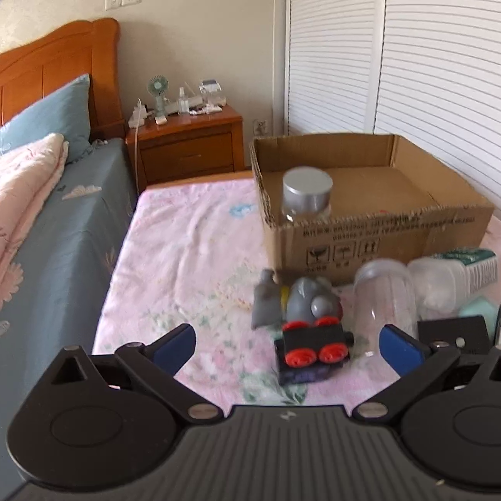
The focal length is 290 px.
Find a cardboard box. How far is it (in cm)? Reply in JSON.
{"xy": [387, 239], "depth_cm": 24.9}
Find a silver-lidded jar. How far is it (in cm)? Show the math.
Location: (306, 194)
Opposite edges: (283, 193), (330, 194)
Size in pixels = sqrt((330 - 283)^2 + (194 - 193)^2) = 47 px
True size ≈ 3.6 cm
Depth = focal length * true size / size in pixels = 290 * 3.6 / 47 = 22.2 cm
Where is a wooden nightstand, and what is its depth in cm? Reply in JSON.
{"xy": [187, 150], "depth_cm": 103.3}
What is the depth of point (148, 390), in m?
0.07
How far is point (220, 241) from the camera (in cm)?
32.8
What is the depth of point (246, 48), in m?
1.16
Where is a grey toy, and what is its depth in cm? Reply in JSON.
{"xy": [306, 301], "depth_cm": 21.2}
